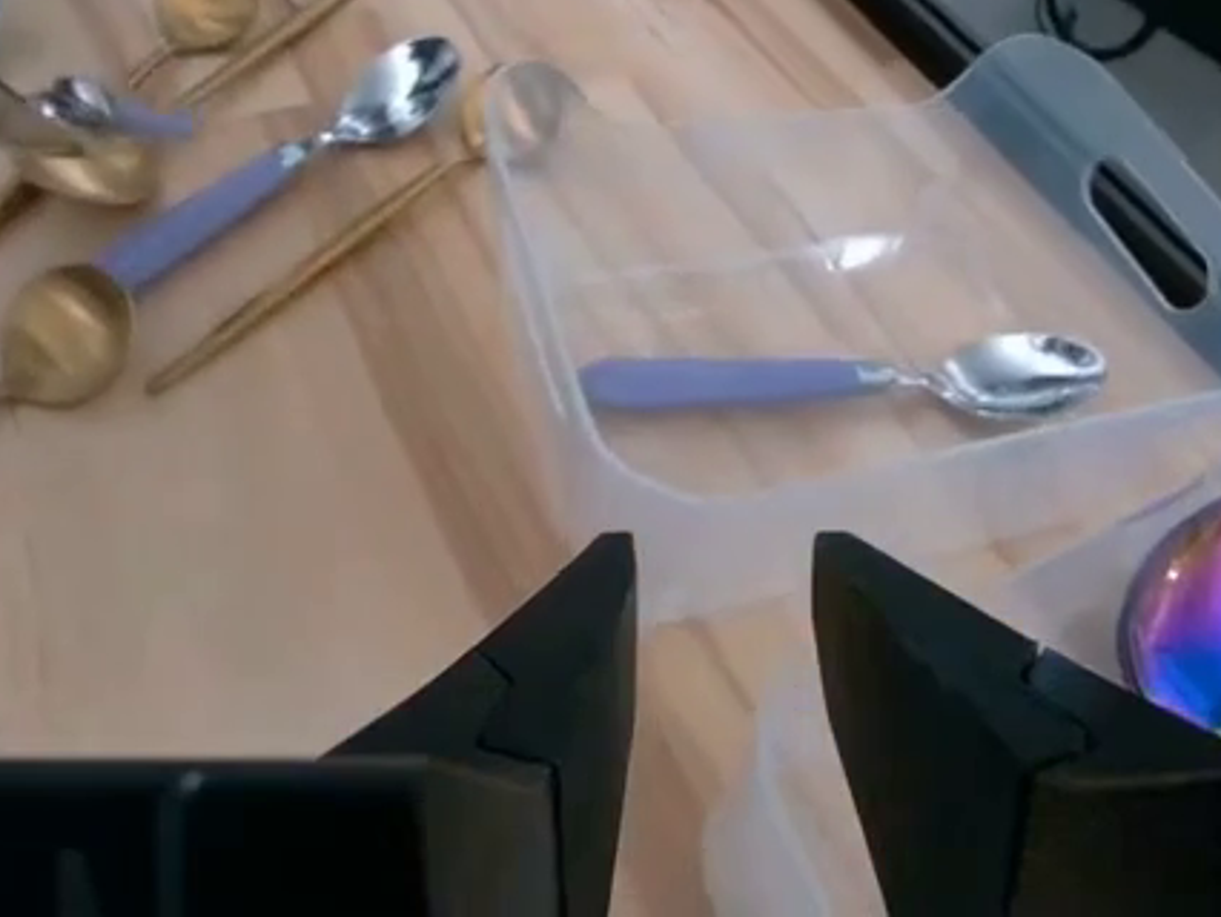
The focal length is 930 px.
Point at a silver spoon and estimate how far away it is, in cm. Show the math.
Pixel: (1021, 373)
Opposite edges: (580, 375), (1104, 375)
Apparent size = 1104 - 580 = 524 px
Actual size ~ 16.3 cm
Distance = focal length * actual size / apparent size = 930 * 16.3 / 524 = 28.9 cm
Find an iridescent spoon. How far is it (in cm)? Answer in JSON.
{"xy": [1219, 614], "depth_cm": 22.9}
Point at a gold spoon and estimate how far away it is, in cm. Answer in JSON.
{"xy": [67, 330], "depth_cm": 24.5}
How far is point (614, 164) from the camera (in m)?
0.343
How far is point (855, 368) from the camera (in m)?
0.289
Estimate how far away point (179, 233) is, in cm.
28.3
